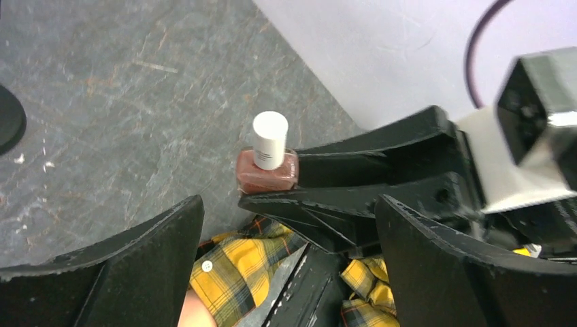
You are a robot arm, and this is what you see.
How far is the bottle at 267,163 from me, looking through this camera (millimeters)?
152 millimeters
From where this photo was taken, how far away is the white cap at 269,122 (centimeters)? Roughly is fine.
14 centimeters
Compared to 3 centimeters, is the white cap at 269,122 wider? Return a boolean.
false
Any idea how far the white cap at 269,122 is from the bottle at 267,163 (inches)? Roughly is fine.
1 inch
